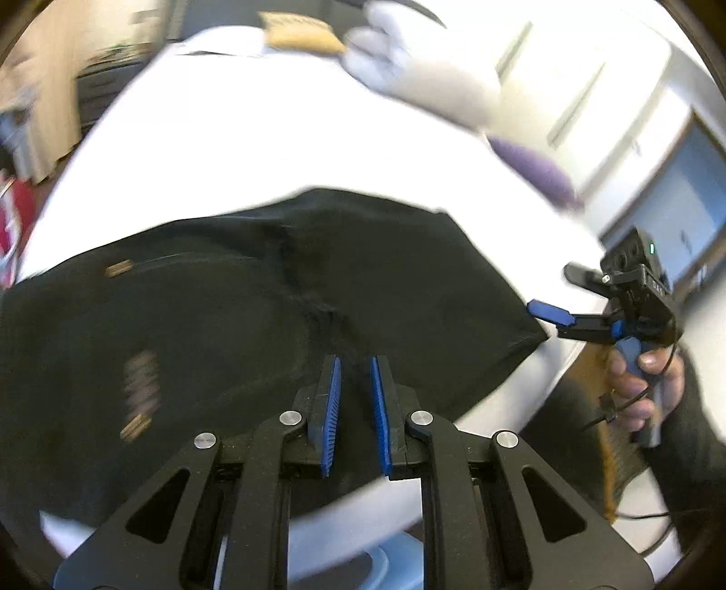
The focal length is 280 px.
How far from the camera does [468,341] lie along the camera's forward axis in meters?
0.259

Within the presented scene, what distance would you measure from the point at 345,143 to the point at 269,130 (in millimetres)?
137

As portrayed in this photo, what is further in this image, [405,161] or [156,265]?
[405,161]

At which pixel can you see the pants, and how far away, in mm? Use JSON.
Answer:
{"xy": [272, 309], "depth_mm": 207}

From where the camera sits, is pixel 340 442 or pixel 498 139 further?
pixel 498 139

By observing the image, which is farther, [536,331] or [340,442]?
[536,331]

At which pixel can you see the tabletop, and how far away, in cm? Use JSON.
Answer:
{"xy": [272, 150], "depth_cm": 36.0}

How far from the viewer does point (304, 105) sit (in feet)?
1.721

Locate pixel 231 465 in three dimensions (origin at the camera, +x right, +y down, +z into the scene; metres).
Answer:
(-0.034, 0.047, 0.061)

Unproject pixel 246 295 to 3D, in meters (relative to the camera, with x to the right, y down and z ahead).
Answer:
(-0.085, 0.001, 0.206)

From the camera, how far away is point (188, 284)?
19.0cm

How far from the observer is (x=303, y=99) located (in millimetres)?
554

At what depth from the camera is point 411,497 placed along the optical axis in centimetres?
16.6

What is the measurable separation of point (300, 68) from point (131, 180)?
92.9cm

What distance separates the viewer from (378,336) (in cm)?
22.8

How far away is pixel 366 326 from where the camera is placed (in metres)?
0.230

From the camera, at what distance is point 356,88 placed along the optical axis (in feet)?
2.648

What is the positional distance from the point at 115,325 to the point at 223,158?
26.0cm

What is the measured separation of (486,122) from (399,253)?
48.46 inches
